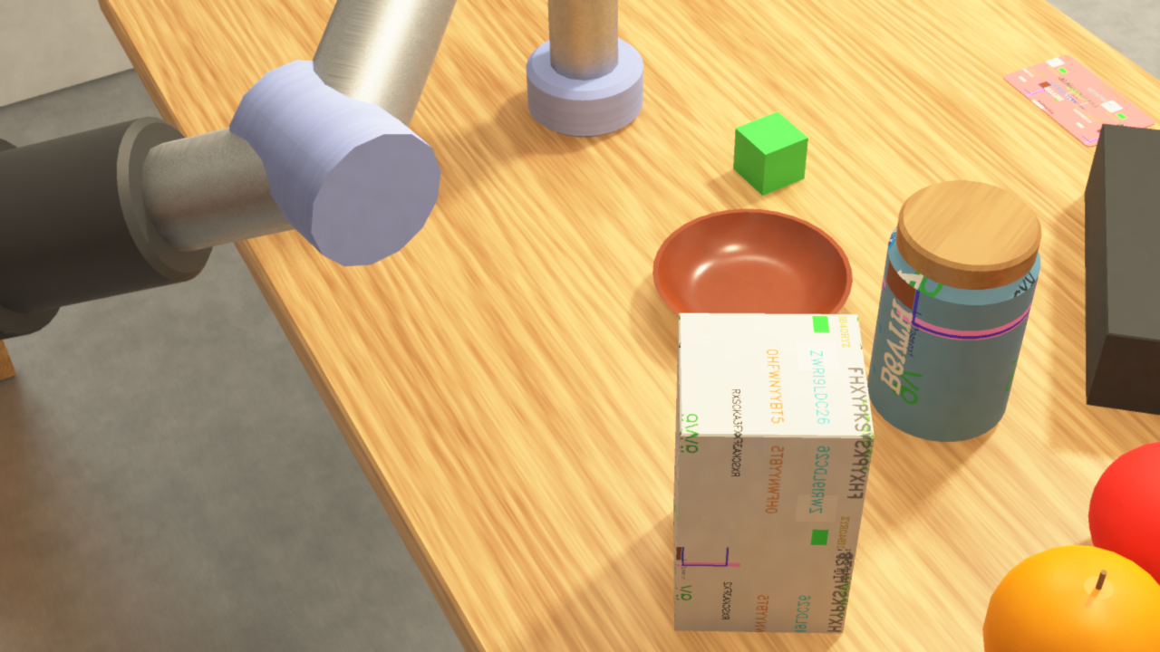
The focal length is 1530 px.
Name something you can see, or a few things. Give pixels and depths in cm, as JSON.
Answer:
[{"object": "bowl", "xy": [751, 266], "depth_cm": 86.2}, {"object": "block", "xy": [770, 153], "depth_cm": 89.4}]

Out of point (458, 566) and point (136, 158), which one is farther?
point (458, 566)

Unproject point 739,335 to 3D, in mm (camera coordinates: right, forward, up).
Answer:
(66, 640, -4)

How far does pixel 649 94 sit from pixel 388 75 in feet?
1.43

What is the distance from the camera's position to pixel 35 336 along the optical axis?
7.274 feet

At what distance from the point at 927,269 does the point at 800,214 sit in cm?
20.9

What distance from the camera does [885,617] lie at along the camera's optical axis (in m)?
0.69

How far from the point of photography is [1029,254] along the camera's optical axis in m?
0.69

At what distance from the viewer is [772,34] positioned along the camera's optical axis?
103.8cm

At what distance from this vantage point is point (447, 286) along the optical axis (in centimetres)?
86.3

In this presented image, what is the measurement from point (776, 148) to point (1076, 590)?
1.186 ft

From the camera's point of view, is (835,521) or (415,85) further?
(835,521)

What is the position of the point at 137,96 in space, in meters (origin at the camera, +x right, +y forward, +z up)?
(-0.763, 2.645, 0.396)

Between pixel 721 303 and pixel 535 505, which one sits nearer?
pixel 535 505

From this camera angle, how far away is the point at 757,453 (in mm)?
606

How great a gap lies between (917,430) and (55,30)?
2.18m

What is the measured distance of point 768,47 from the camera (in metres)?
1.03

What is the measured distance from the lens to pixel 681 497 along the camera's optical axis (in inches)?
24.66
